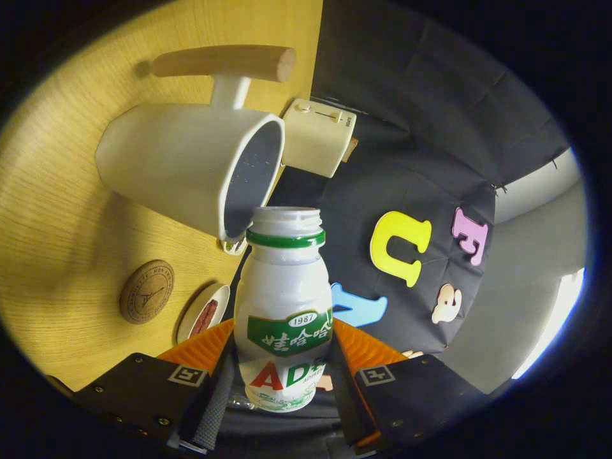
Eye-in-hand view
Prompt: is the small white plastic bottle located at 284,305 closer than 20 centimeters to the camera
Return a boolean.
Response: True

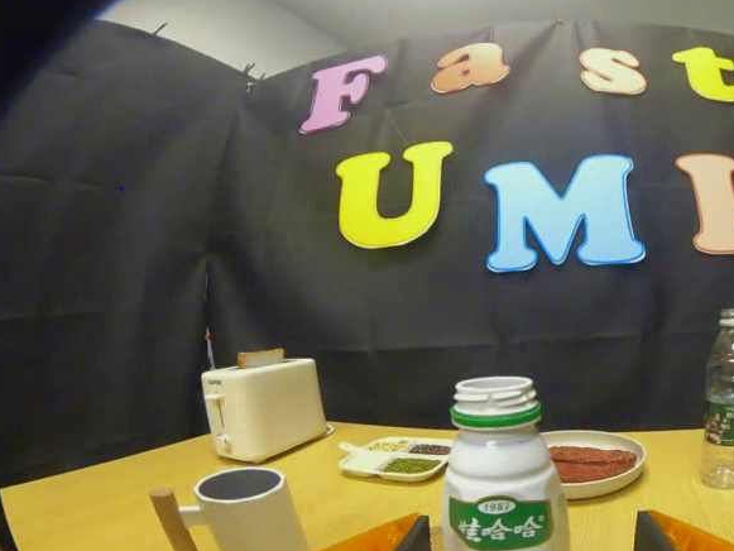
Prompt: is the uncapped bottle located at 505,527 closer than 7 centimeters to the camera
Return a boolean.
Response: False

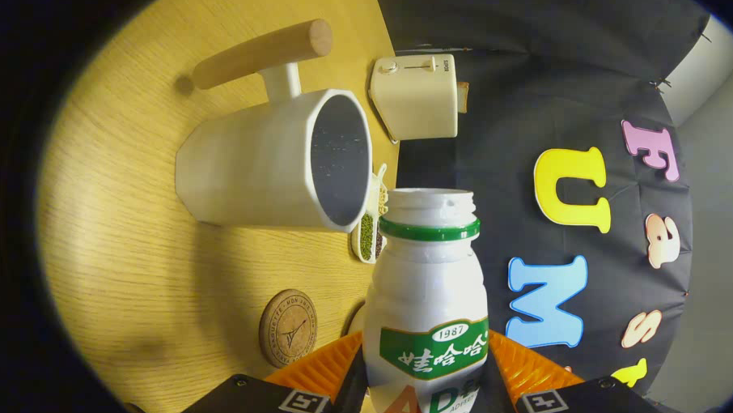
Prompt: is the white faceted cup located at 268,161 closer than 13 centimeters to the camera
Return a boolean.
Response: True

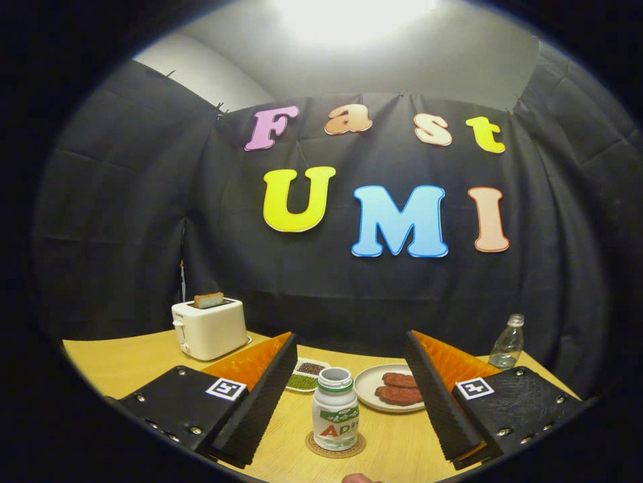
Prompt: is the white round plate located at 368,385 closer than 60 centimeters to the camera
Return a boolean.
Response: True

